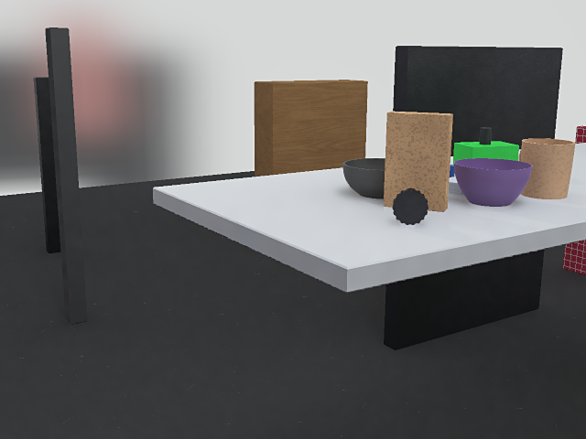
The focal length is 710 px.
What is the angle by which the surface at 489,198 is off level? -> approximately 56°
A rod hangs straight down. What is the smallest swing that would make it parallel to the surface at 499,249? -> approximately 0°
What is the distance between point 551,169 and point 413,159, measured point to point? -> approximately 24.6 centimetres
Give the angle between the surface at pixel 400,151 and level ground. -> approximately 90°
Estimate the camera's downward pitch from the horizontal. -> approximately 13°
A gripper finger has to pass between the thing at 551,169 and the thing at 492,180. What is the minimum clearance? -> approximately 2.3 centimetres
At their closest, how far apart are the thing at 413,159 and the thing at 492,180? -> approximately 3.5 centimetres
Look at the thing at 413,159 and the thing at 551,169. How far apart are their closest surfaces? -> approximately 17.4 centimetres
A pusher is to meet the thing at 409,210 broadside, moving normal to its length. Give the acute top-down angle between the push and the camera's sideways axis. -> approximately 10°
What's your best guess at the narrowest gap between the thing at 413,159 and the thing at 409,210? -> approximately 0.5 centimetres
